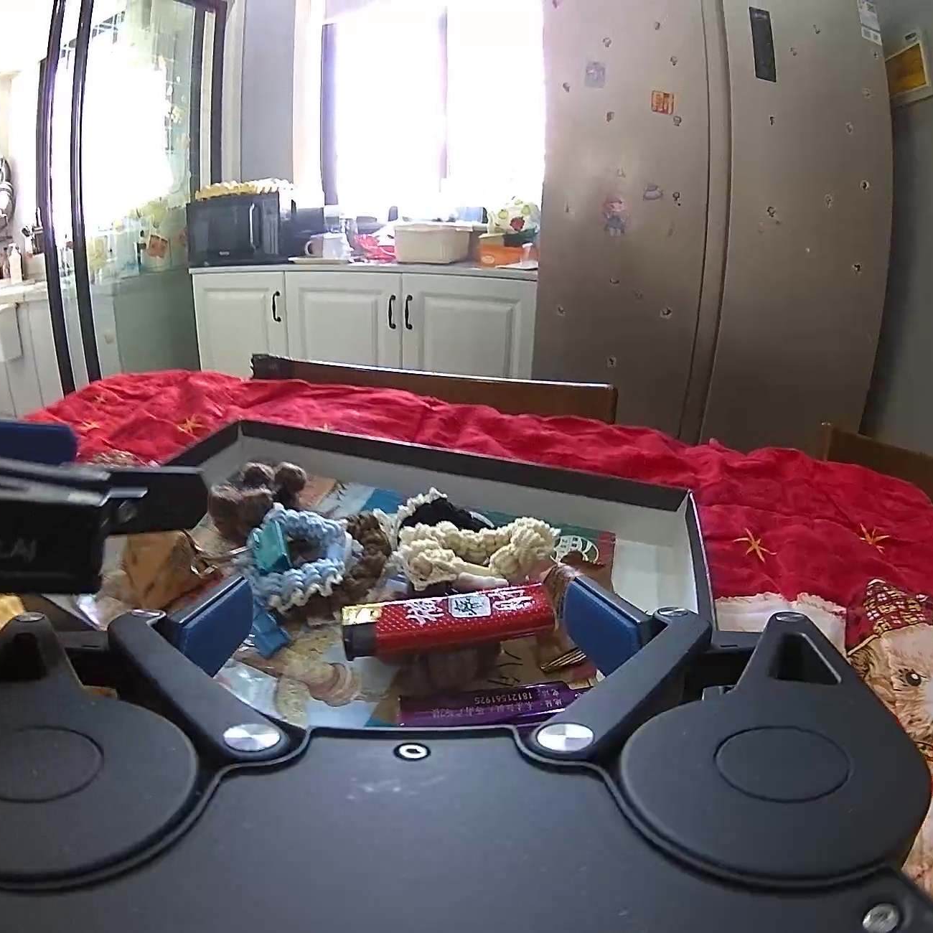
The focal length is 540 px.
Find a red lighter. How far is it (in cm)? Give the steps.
Location: (451, 620)
Opposite edges: (343, 635), (552, 609)
Span in the image = √((552 − 343)² + (635 − 609)²) = 211 px
Real span ≈ 7.9 cm
Depth = focal length × real span / span in the image = 540 × 7.9 / 211 = 20.2 cm
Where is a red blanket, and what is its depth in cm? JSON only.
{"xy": [774, 488], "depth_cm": 35.5}
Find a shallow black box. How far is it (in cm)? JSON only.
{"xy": [697, 545], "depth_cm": 24.4}
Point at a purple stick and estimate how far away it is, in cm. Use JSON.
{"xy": [486, 703], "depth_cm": 18.5}
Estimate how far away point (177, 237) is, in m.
1.940
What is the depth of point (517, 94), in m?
1.671
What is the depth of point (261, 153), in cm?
201.2
